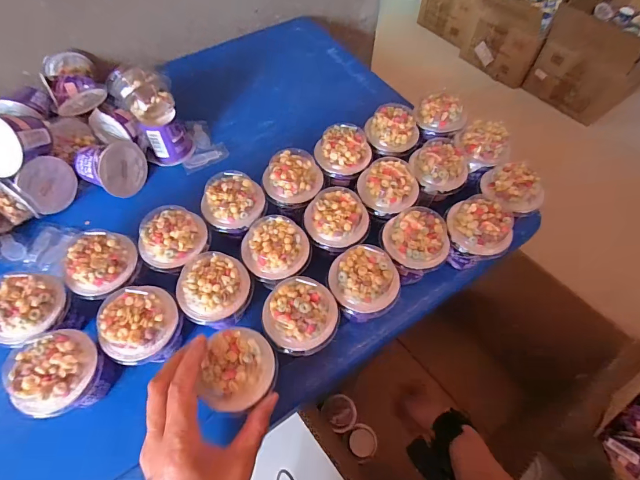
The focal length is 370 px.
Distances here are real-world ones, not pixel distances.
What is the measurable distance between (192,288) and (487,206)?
12.25 inches

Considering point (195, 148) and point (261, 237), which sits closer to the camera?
point (261, 237)

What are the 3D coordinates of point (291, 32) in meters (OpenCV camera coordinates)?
(-0.053, -0.386, 0.686)

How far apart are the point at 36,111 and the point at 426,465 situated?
2.337 ft

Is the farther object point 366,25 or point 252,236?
point 366,25

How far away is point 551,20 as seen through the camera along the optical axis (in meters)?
1.173

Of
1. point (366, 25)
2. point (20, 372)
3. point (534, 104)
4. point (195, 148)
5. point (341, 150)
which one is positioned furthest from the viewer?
point (534, 104)

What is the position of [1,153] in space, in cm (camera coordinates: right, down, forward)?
(-34.8, -9.5, 40.2)

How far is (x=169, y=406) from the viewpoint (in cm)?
26.3

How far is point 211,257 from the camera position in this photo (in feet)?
1.178

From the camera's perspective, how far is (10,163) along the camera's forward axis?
40.7 cm

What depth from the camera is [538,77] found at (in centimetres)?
132.7

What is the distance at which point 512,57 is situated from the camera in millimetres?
1346

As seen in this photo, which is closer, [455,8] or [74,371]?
[74,371]

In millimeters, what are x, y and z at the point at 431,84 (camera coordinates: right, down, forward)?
(539, -749, 1778)

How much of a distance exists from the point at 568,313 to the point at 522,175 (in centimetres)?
35.9

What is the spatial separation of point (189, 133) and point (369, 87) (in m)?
0.296

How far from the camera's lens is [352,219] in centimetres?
38.0

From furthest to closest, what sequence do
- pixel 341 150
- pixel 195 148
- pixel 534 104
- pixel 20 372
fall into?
pixel 534 104 → pixel 195 148 → pixel 341 150 → pixel 20 372

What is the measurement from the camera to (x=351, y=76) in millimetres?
619

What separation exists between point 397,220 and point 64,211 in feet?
1.379

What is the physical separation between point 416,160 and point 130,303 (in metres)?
0.340

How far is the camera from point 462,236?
38.9cm
